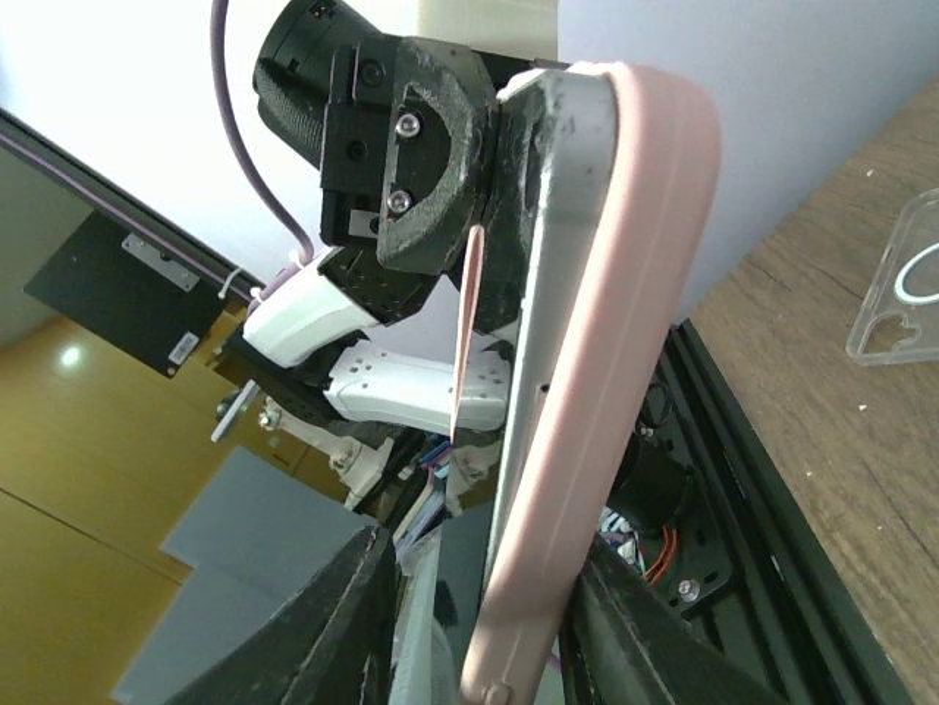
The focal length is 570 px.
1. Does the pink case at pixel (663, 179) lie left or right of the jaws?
right
